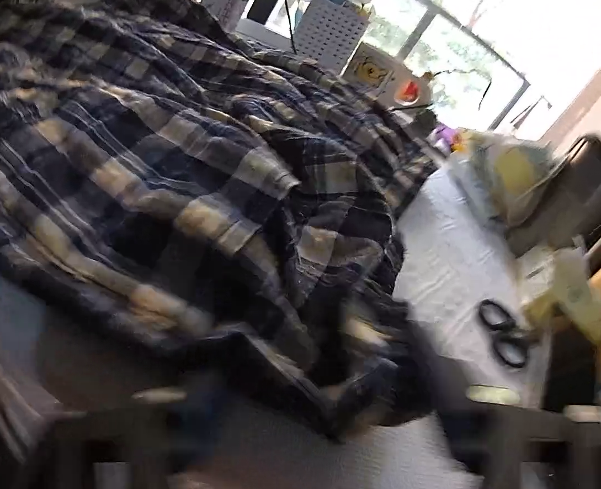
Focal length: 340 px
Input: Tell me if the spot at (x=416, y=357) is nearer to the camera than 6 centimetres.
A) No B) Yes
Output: A) No
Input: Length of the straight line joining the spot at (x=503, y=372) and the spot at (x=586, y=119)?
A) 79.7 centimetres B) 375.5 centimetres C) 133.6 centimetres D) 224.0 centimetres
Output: D) 224.0 centimetres
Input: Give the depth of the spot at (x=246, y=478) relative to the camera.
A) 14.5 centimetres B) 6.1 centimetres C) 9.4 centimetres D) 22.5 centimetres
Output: C) 9.4 centimetres
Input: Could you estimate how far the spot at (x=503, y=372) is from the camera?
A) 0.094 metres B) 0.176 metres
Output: B) 0.176 metres
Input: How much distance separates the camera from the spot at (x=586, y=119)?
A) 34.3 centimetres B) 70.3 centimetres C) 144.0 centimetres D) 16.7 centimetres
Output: C) 144.0 centimetres
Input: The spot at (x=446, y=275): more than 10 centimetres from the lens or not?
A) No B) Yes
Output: B) Yes
